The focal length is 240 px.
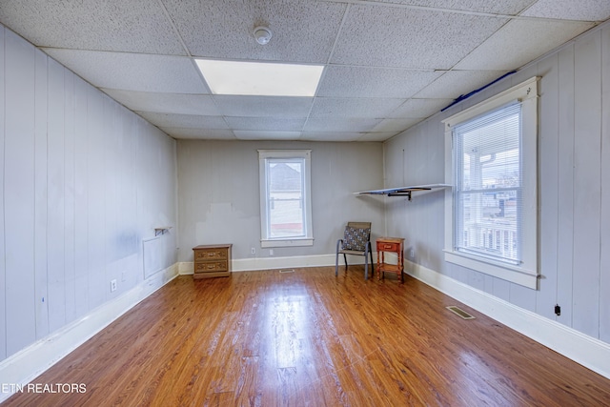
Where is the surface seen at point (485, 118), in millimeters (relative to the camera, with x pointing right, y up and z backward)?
(1951, 916, -2551)

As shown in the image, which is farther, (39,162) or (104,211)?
(104,211)

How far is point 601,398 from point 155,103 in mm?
4464

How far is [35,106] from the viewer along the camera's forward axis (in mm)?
1770

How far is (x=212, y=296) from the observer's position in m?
3.17

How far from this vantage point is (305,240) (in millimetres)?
4535

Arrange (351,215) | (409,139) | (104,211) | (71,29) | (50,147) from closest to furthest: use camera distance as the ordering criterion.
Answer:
(71,29), (50,147), (104,211), (409,139), (351,215)

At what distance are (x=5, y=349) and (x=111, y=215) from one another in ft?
4.40

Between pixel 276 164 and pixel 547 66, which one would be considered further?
pixel 276 164

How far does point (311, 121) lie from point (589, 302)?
129 inches

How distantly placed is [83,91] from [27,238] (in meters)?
1.44

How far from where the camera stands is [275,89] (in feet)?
8.47

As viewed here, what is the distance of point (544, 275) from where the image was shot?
202 cm

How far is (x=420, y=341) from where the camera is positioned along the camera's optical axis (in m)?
2.07

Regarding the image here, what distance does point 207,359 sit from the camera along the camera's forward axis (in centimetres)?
187

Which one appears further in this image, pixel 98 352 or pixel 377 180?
pixel 377 180

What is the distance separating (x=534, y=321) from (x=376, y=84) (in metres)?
2.61

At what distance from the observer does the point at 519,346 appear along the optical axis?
198cm

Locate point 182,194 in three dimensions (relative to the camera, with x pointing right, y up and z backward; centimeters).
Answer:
(-223, 16, -430)

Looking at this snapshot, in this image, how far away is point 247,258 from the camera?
4402 millimetres

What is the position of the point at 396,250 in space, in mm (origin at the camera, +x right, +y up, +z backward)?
(1419, -720, -3643)

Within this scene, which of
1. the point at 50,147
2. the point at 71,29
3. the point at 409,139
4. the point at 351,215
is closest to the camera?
the point at 71,29

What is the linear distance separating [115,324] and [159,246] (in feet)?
4.38
